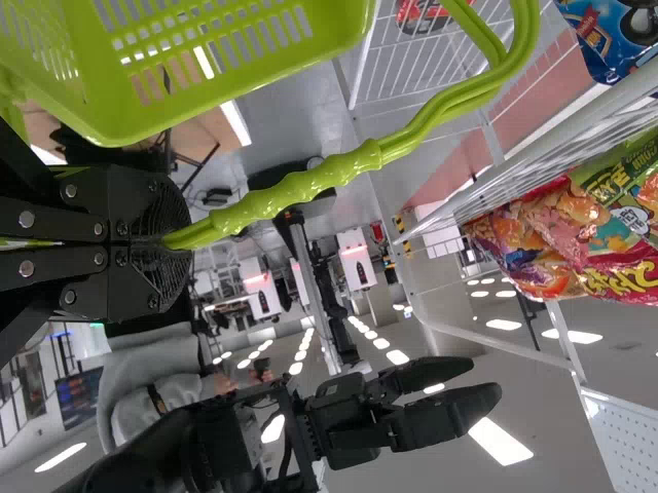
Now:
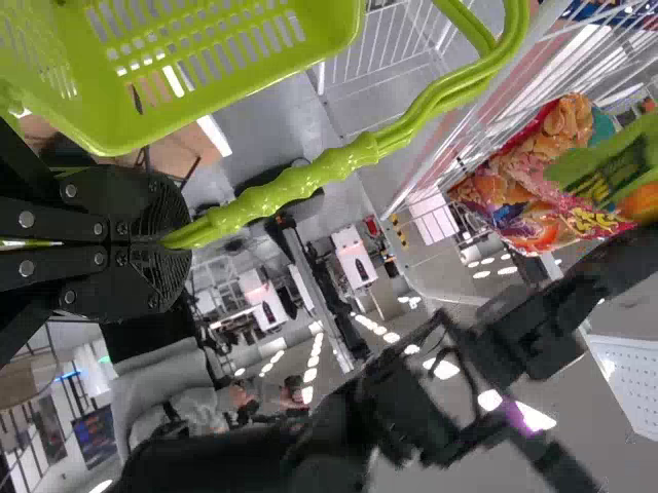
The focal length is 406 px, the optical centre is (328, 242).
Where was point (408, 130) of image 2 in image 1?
moved
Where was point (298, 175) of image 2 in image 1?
moved
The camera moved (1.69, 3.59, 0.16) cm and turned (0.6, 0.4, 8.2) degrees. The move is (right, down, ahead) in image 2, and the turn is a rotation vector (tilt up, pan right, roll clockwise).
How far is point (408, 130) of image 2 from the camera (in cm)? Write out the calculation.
Match in image 1: it moved, so can't triangulate
Depth by eye ≈ 18.6 cm
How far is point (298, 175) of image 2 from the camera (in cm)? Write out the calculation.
Match in image 1: it moved, so can't triangulate
Depth by eye ≈ 18.3 cm
